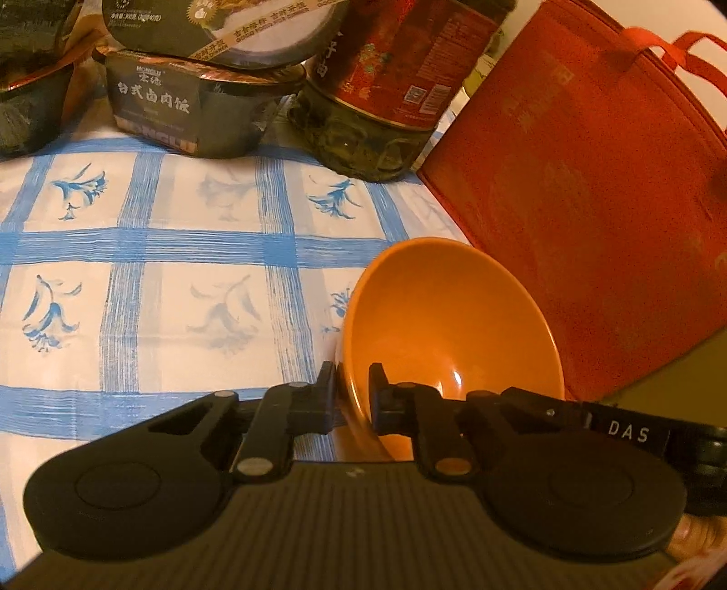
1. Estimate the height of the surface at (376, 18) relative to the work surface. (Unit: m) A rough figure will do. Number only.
0.15
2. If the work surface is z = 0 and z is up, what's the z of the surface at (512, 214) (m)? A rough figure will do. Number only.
0.06
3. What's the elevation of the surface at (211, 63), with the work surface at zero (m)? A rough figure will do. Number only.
0.09
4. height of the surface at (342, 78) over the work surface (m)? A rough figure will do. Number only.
0.09
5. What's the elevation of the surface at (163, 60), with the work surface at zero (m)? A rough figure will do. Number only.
0.09
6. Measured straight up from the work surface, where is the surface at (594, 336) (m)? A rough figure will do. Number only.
0.06
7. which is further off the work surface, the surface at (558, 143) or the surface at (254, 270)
surface at (558, 143)
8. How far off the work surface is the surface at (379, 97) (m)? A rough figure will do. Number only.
0.09
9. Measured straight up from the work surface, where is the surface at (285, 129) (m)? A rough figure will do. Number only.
0.00
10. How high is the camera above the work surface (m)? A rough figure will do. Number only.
0.19
